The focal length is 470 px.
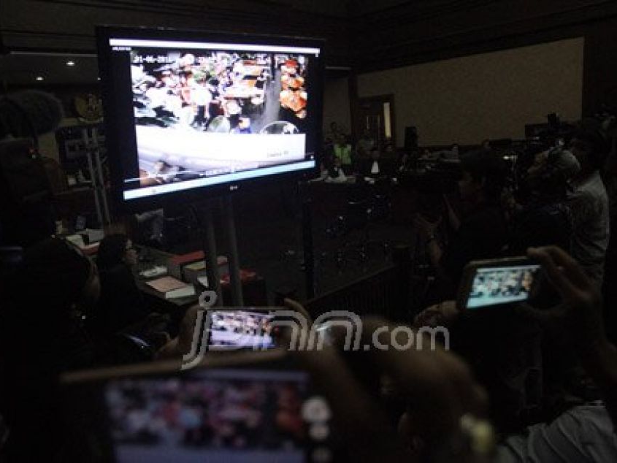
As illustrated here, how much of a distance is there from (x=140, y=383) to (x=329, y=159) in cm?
917

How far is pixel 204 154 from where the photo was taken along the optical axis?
53.5 inches

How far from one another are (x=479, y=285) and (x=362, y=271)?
479 centimetres

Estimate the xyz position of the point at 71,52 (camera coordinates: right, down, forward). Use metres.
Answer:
(-3.10, -2.35, 6.23)

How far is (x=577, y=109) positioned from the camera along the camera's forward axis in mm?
7928

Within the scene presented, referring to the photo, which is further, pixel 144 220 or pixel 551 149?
pixel 144 220

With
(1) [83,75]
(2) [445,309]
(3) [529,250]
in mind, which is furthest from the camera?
(1) [83,75]

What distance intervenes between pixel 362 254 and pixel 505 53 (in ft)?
16.9

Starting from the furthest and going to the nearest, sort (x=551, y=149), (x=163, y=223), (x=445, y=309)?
(x=163, y=223) > (x=551, y=149) > (x=445, y=309)

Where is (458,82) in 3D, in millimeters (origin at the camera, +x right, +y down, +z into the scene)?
(3004, -2980, 9376)

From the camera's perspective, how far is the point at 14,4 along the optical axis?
561 cm

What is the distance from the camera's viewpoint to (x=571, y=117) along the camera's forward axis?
802cm

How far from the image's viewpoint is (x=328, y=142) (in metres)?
10.2

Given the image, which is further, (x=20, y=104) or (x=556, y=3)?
(x=556, y=3)

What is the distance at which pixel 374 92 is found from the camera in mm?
10829

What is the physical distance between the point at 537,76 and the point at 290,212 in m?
5.14

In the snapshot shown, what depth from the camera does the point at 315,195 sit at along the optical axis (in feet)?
28.9

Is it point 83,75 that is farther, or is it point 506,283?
point 83,75

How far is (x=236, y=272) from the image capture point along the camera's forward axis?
1.74 m

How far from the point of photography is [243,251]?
7.07 m

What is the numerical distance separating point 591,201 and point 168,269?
115 inches

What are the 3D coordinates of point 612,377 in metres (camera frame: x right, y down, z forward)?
(0.53, 0.26, 0.81)

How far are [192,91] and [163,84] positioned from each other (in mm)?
85
